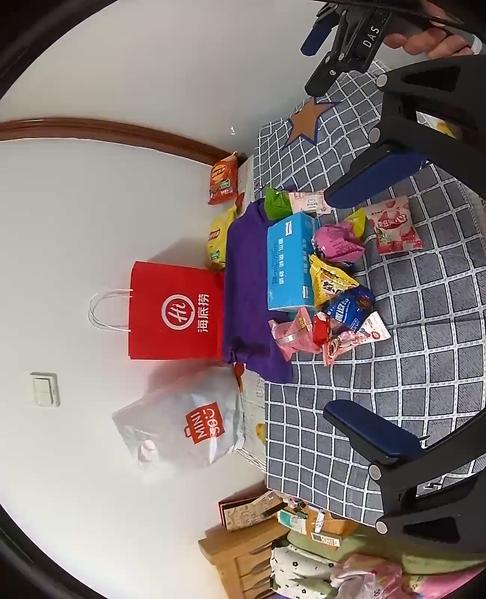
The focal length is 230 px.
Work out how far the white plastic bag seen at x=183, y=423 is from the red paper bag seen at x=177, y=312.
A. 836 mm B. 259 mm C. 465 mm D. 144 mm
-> B
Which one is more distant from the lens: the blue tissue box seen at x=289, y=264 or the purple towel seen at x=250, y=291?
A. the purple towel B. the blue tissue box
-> A
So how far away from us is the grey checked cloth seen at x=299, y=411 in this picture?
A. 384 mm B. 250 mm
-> A
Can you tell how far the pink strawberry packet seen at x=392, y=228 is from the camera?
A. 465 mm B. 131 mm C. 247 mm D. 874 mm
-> C
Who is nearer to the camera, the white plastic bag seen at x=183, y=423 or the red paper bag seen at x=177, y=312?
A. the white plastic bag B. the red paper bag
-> A
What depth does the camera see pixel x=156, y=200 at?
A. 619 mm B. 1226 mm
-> A
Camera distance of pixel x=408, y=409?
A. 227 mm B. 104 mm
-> A
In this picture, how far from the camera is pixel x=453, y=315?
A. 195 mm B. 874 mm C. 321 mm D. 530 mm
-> A
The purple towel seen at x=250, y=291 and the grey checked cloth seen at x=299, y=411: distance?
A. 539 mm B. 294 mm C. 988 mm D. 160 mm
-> B
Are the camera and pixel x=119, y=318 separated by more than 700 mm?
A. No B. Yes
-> A
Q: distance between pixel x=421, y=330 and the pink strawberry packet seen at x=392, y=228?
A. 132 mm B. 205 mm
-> A
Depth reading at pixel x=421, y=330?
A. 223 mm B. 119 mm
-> A
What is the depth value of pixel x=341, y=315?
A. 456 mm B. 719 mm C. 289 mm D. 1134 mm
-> C
